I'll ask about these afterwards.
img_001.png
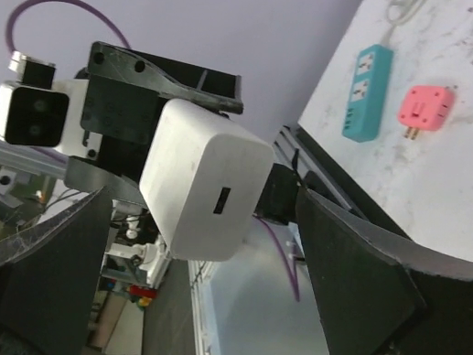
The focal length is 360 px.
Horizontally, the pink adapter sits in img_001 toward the right.
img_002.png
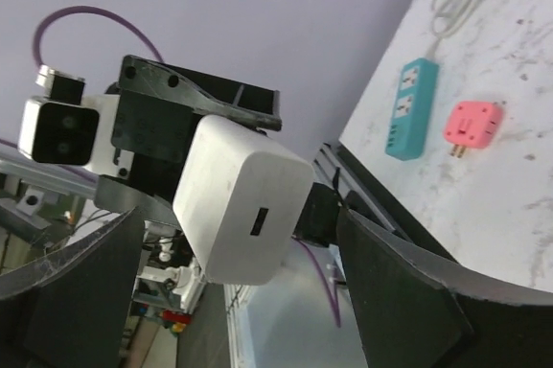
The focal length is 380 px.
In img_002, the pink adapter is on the right.
